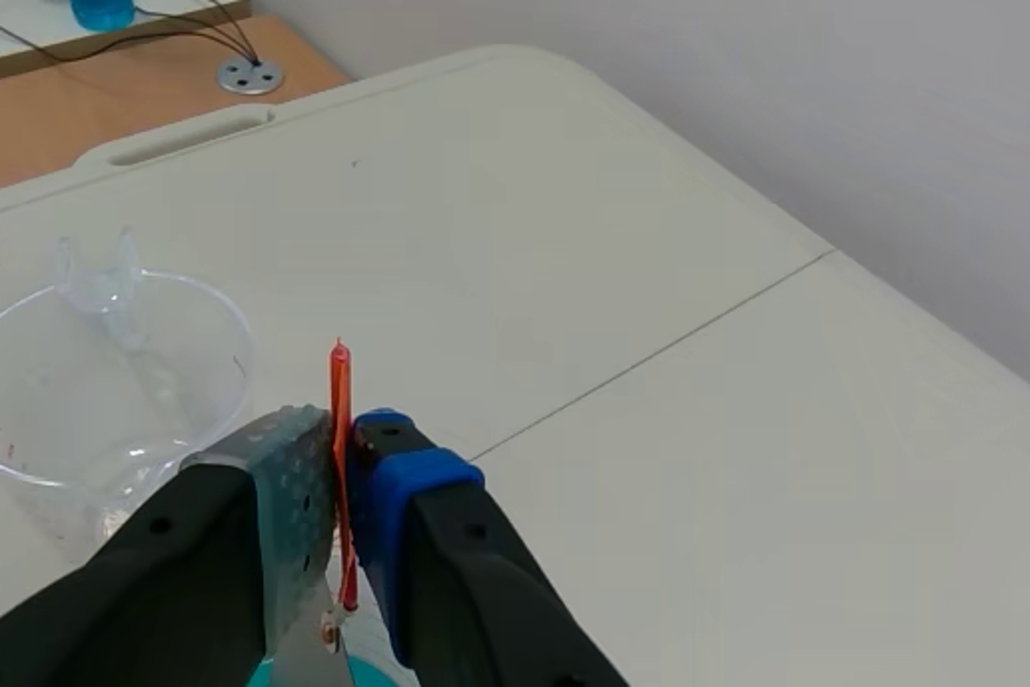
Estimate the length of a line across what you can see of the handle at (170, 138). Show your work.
True span ≈ 12.8 cm
Opposite edges: (75, 167), (272, 109)
Span in pixels = √((272 − 75)² + (167 − 109)²) = 205 px
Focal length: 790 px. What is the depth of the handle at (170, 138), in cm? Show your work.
Depth = focal length × true span ÷ span in pixels = 790 × 12.8 ÷ 205 = 49.3 cm
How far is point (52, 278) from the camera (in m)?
0.393
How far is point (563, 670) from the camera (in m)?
0.067
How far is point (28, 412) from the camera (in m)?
0.280
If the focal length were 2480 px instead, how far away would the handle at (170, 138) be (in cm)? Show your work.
Depth = focal length × true span ÷ span in pixels = 2480 × 12.8 ÷ 205 = 154.8 cm
